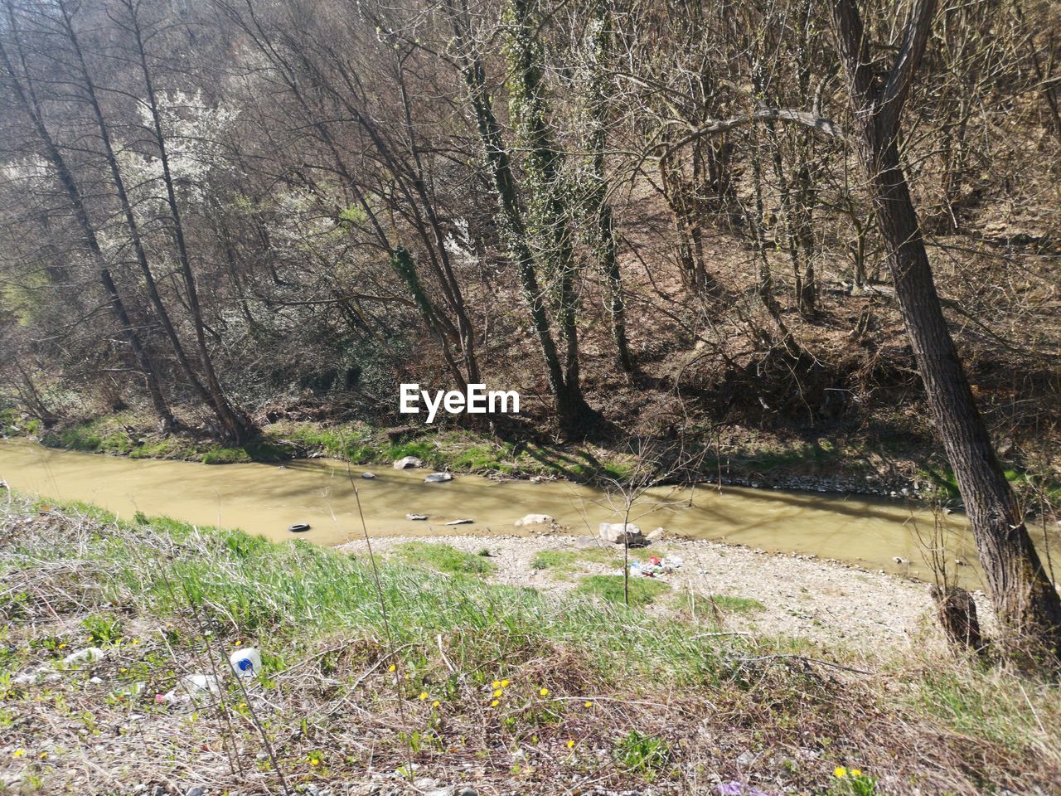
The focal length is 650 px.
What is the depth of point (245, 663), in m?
4.152
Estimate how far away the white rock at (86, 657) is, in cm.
440.2
